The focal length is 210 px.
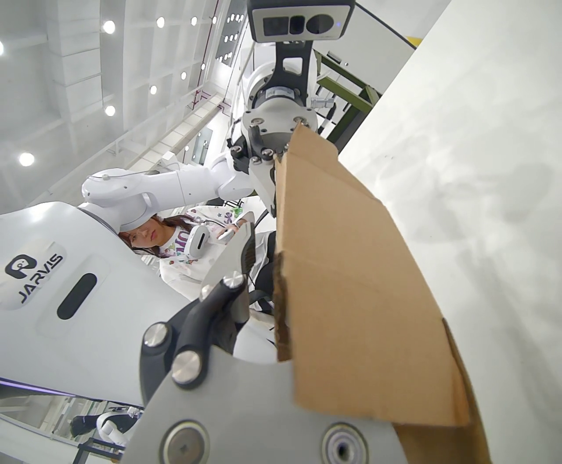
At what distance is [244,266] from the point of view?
0.096m

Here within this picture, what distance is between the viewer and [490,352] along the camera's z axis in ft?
0.517

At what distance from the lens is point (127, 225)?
1.517 ft

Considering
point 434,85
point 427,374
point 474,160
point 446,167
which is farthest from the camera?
point 434,85

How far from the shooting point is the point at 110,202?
1.366ft

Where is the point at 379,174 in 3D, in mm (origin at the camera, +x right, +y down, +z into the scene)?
(191, -81, 395)

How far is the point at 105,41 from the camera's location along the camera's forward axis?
325.7cm

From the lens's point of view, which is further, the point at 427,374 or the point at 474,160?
the point at 474,160

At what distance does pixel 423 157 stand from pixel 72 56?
492.1 cm

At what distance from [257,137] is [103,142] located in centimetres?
536.3

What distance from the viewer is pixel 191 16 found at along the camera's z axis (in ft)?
14.398

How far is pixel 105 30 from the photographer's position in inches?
123.22

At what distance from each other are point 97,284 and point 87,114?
4884 millimetres

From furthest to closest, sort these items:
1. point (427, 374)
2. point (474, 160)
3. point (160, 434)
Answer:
point (474, 160)
point (427, 374)
point (160, 434)

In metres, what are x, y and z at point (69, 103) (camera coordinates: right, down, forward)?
(-3.449, -1.857, 3.132)

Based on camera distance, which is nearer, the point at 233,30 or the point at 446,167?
the point at 446,167

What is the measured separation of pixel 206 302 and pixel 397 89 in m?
0.537

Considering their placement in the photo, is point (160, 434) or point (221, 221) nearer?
point (160, 434)

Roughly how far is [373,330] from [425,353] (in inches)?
0.94

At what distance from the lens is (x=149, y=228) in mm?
810

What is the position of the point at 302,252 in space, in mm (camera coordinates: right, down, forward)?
(9, 13, 80)

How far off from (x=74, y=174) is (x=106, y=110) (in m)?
1.349

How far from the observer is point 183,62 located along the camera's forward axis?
4.896 m
